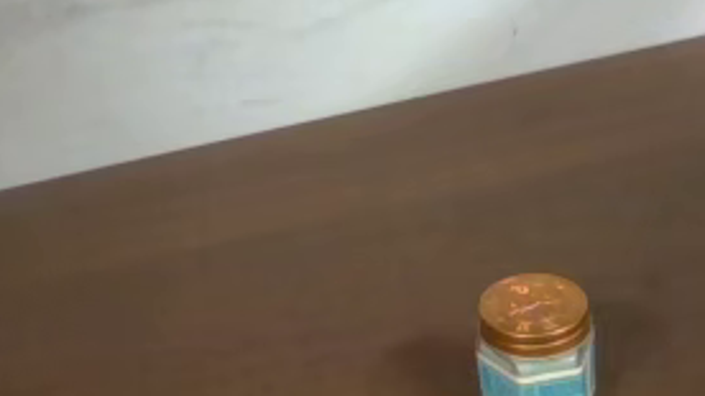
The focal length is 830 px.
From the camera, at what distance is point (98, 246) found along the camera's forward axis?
1.708ft

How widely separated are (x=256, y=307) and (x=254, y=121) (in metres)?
0.230

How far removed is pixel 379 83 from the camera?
0.626 metres

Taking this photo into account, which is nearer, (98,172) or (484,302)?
(484,302)

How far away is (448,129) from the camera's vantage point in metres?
0.575

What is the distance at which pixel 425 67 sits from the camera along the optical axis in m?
0.625

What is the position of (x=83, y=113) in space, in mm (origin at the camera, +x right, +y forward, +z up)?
(-203, 610, 63)

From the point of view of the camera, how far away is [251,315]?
425 millimetres

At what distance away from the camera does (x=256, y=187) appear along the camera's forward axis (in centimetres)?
55.0

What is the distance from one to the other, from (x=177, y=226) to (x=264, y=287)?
106 mm

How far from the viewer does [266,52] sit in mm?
605

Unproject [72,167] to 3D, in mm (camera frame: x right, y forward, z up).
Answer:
(-218, 630, 24)

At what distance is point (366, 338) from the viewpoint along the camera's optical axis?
0.396 m

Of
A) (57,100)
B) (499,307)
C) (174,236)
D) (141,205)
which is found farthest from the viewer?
(57,100)

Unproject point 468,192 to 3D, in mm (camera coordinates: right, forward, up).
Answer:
(67, 498, 3)

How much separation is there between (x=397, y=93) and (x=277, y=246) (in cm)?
19.8

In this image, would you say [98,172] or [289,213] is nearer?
[289,213]

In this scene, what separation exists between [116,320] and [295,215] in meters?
0.128

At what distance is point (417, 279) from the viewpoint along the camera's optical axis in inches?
16.87

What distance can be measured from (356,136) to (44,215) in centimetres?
22.9

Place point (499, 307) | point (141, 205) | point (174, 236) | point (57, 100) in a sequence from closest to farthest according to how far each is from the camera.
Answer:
point (499, 307) → point (174, 236) → point (141, 205) → point (57, 100)

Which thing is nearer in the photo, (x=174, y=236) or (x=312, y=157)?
(x=174, y=236)

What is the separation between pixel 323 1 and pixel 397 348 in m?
0.298
